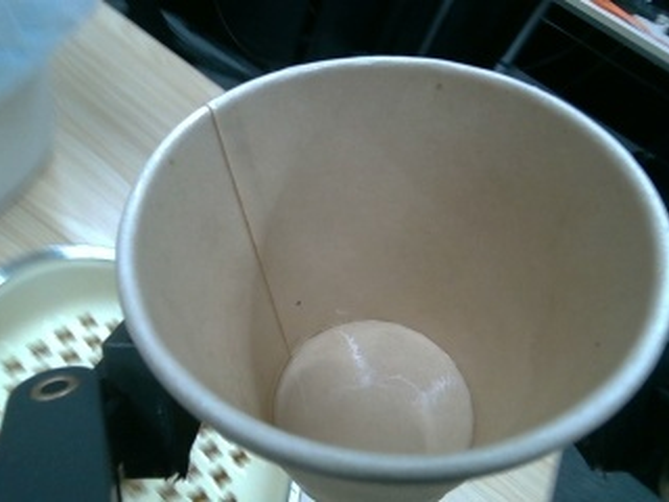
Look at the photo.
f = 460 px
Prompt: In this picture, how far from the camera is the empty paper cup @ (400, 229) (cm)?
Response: 12.4 cm

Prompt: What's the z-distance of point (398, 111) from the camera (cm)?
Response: 9.5 cm

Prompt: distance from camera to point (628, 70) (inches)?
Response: 66.1 in

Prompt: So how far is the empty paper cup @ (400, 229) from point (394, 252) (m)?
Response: 0.010 m

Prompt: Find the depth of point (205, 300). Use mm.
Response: 88 mm

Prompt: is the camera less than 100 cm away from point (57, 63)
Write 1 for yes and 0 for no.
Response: 1

